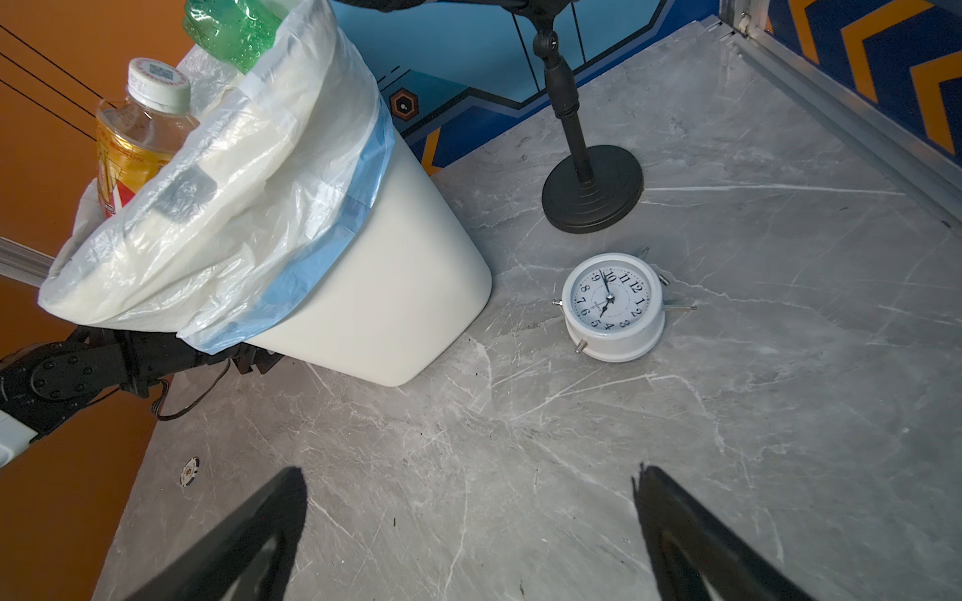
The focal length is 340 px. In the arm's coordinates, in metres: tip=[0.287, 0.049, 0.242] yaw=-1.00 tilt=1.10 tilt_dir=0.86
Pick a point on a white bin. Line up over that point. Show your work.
White bin: at (402, 293)
Going straight down, the gripper lands at: (609, 505)
Error right in the image ≈ -0.122 m
Error up in the image ≈ 0.151 m
Image right, in the arm's axes = (cos(yaw), sin(yaw)) = (cos(-1.00), sin(-1.00)) = (0.540, -0.841)
Image up, in the arm's axes = (-sin(yaw), cos(yaw)) = (0.841, 0.540)
Move = error right × image right + error up × image up = -0.122 × (0.540, -0.841) + 0.151 × (0.841, 0.540) = (0.061, 0.184) m
Target = tip + move = (0.287, 0.049) + (0.061, 0.184) = (0.348, 0.233) m
Distance to move = √(0.061² + 0.184²) = 0.194 m
Lined up before the move (within 0.02 m)? 0.194 ≥ 0.02, so no
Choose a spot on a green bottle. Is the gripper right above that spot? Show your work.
Green bottle: at (232, 28)
Going straight down, the gripper lands at: (609, 505)
Error right in the image ≈ -0.170 m
Error up in the image ≈ 0.300 m
Image right, in the arm's axes = (cos(yaw), sin(yaw)) = (cos(-1.00), sin(-1.00)) = (0.540, -0.841)
Image up, in the arm's axes = (-sin(yaw), cos(yaw)) = (0.841, 0.540)
Move = error right × image right + error up × image up = -0.170 × (0.540, -0.841) + 0.300 × (0.841, 0.540) = (0.160, 0.305) m
Target = tip + move = (0.287, 0.049) + (0.160, 0.305) = (0.447, 0.354) m
Distance to move = √(0.160² + 0.305²) = 0.344 m
Lined up (within 0.02 m)? 0.344 ≥ 0.02, so no
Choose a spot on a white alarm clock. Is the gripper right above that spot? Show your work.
White alarm clock: at (609, 303)
Going straight down, the gripper lands at: (609, 505)
Error right in the image ≈ 0.037 m
Error up in the image ≈ 0.143 m
Image right, in the arm's axes = (cos(yaw), sin(yaw)) = (cos(-1.00), sin(-1.00)) = (0.540, -0.841)
Image up, in the arm's axes = (-sin(yaw), cos(yaw)) = (0.841, 0.540)
Move = error right × image right + error up × image up = 0.037 × (0.540, -0.841) + 0.143 × (0.841, 0.540) = (0.140, 0.046) m
Target = tip + move = (0.287, 0.049) + (0.140, 0.046) = (0.427, 0.095) m
Distance to move = √(0.140² + 0.046²) = 0.147 m
Lined up (within 0.02 m)? 0.147 ≥ 0.02, so no
